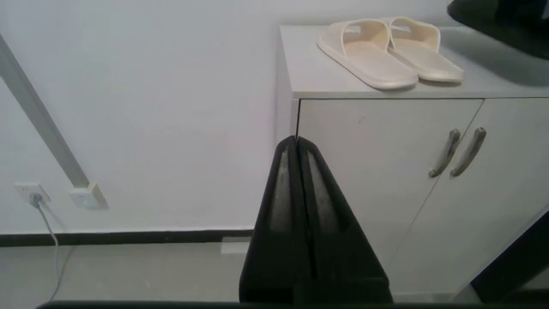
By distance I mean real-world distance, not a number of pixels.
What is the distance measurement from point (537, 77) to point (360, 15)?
34.7 cm

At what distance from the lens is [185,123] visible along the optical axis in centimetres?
76.0

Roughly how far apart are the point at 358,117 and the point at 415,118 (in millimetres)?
91

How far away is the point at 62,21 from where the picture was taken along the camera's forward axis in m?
0.588

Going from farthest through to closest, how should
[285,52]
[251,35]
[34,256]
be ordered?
1. [34,256]
2. [251,35]
3. [285,52]

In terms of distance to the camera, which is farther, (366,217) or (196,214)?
(196,214)

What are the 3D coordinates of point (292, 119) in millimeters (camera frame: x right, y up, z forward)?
(31, 56, 399)

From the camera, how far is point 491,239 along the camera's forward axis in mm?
672

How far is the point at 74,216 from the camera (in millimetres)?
981

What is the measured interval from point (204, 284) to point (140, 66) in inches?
29.98

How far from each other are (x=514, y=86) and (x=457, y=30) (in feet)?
0.873

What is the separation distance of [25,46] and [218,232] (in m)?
0.779

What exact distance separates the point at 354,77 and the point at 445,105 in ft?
0.468

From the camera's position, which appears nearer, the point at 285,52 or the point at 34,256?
the point at 285,52

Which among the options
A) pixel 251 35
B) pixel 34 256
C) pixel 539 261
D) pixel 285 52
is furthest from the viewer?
pixel 34 256

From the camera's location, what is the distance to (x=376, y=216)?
22.88 inches

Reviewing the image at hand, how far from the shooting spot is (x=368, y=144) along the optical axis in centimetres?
44.6

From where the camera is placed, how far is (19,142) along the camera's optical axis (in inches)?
30.25

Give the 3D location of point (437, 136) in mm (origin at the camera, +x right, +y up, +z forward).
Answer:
(271, 36, 449)

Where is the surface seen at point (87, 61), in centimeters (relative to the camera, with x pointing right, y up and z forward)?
(-43.0, 22.8, 64.2)

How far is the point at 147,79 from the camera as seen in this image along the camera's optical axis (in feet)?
2.223

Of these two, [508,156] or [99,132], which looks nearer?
[508,156]

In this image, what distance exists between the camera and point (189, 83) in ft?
2.271
